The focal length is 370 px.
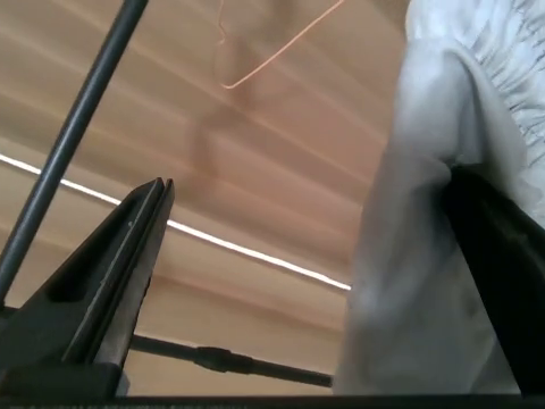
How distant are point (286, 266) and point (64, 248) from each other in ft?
1.52

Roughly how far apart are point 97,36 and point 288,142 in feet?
1.36

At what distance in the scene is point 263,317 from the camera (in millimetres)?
960

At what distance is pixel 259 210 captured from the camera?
0.85m

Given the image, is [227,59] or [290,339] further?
[290,339]

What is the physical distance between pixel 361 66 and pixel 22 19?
2.157 feet

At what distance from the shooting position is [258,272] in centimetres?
85.9

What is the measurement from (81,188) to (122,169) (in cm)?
7.6

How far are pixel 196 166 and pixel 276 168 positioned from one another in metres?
0.18

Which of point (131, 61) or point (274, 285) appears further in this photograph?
point (274, 285)

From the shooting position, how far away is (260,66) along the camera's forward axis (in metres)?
0.77

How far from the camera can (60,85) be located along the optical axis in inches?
24.57

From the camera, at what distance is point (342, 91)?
0.86 m

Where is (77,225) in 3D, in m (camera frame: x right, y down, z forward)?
(-0.349, 0.037, 0.678)

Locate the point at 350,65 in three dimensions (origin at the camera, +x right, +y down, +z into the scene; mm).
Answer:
(177, -318, 853)

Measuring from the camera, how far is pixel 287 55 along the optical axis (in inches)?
30.94

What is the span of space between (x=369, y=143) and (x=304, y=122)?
190mm

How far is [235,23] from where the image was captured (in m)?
0.73

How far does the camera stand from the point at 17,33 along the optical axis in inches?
22.70

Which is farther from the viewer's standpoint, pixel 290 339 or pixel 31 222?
pixel 290 339

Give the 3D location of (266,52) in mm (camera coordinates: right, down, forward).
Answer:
(-13, -310, 766)

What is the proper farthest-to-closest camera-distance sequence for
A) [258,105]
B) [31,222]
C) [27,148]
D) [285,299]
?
[285,299] → [258,105] → [27,148] → [31,222]

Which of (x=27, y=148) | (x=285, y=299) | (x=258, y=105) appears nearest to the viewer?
(x=27, y=148)
